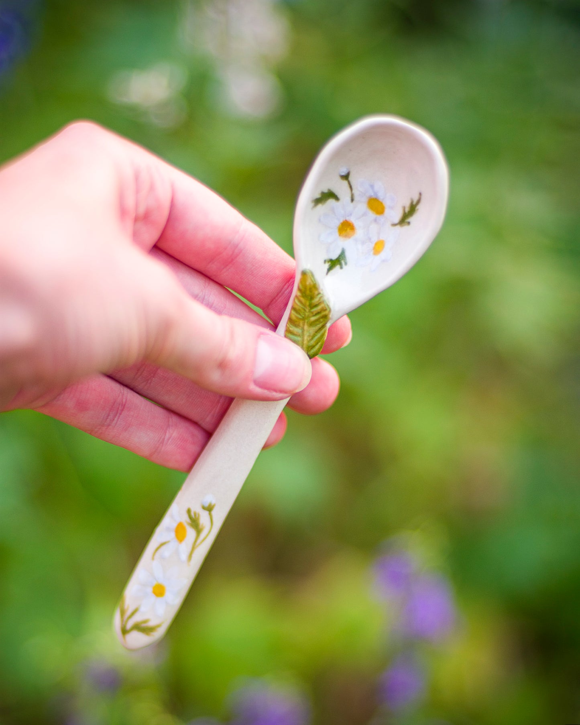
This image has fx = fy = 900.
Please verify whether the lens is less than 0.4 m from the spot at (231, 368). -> yes
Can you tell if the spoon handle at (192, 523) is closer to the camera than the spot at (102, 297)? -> no
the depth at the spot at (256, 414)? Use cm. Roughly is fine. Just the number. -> 25
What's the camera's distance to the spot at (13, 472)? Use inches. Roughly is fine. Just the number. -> 13
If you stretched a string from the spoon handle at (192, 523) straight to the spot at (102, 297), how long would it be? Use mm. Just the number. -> 78
